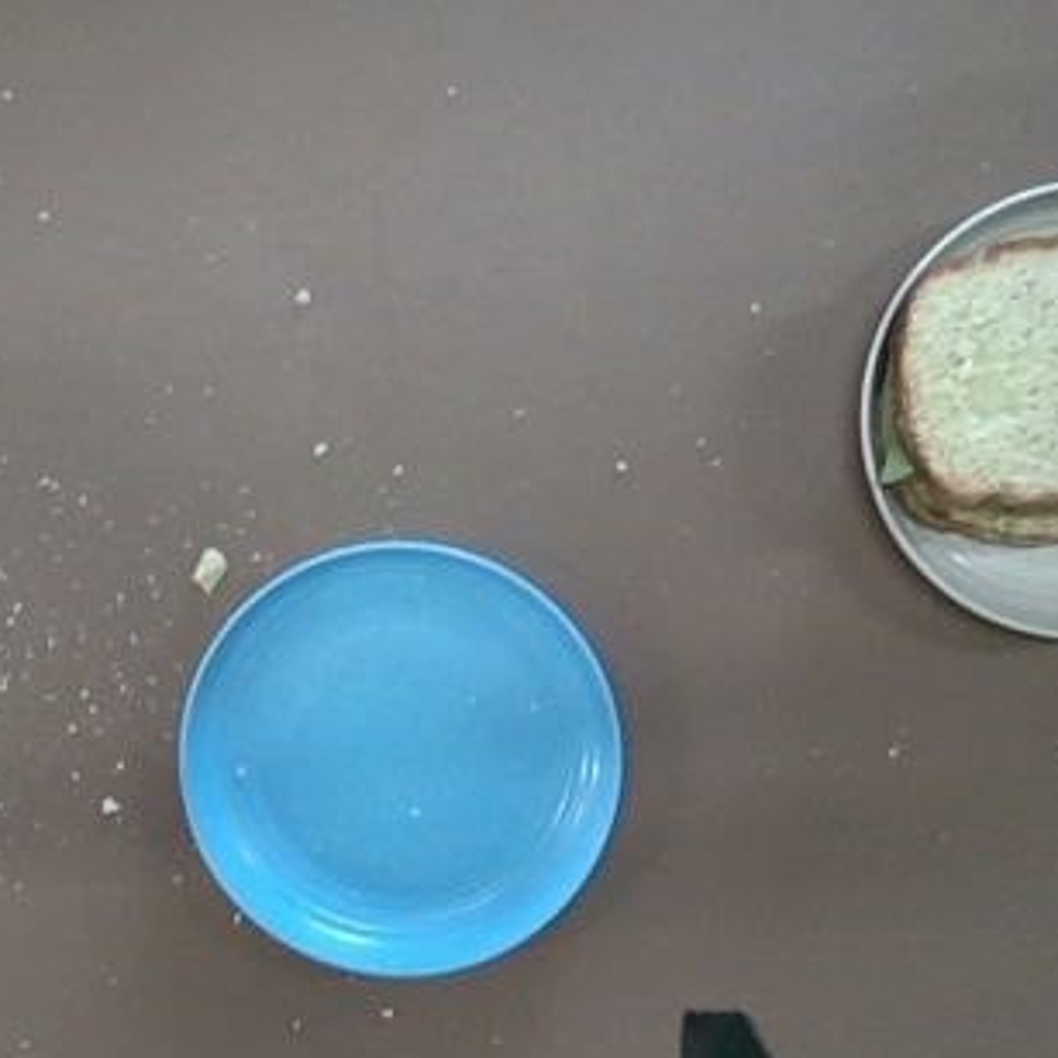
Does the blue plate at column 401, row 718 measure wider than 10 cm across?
Yes.
